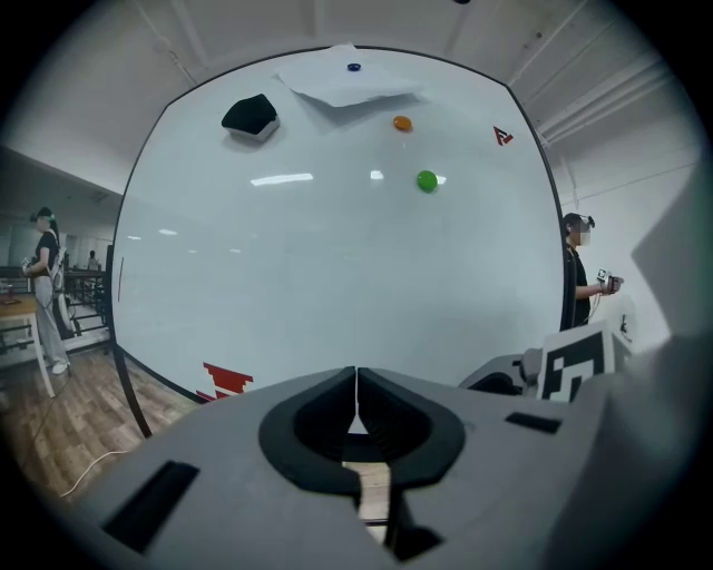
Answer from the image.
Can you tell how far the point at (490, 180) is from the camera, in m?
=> 0.214
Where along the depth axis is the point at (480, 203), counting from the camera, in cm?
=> 21.4
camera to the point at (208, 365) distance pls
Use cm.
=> 21.8
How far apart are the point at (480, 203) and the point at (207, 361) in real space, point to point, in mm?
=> 521
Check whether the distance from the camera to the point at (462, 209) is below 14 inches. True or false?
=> true
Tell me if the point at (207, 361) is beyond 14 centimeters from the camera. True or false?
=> true
